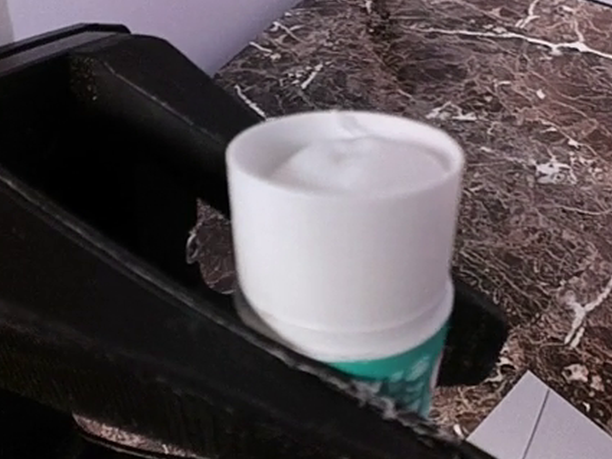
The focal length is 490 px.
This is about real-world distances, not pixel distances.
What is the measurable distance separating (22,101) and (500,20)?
1.650 feet

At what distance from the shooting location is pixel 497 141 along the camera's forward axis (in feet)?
1.237

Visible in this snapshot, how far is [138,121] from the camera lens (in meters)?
0.078

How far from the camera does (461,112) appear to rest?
0.406 metres

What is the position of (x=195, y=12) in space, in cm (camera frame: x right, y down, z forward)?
(-13.6, -26.1, 54.7)

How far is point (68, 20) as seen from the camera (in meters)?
0.450

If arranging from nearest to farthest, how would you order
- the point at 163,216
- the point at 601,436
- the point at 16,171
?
the point at 16,171 < the point at 163,216 < the point at 601,436

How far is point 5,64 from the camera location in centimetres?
6.8

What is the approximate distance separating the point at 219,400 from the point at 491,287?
0.307m

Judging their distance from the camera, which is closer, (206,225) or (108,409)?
(108,409)

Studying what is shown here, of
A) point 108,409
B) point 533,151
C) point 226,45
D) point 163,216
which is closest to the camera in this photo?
point 108,409

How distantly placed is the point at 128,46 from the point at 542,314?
294 millimetres

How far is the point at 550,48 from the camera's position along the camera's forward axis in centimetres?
41.5

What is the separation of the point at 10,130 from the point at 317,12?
1.869ft

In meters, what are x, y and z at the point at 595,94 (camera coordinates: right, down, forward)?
(0.251, -0.120, 0.369)

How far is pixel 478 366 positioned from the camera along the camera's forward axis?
7.6cm

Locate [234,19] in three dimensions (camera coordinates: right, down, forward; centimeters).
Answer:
(-9.4, -26.6, 58.6)

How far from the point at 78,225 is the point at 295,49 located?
1.752ft

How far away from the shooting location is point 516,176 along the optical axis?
1.162ft

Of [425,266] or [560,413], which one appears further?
[560,413]

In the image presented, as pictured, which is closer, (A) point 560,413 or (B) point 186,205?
(B) point 186,205

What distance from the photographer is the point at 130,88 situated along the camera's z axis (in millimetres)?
75

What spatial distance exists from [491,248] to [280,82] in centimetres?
29.7
